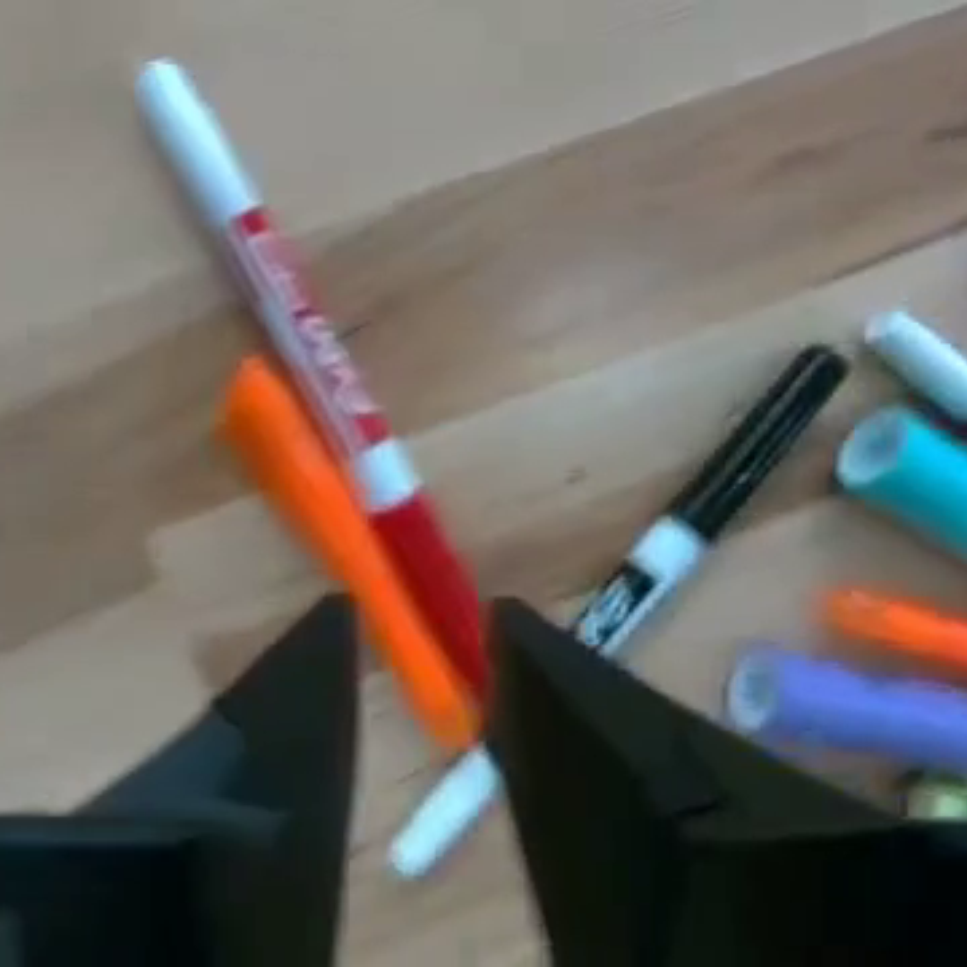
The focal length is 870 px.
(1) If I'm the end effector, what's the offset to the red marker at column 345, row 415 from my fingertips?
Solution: 0.5 in left, 0.5 in up, 2.4 in forward
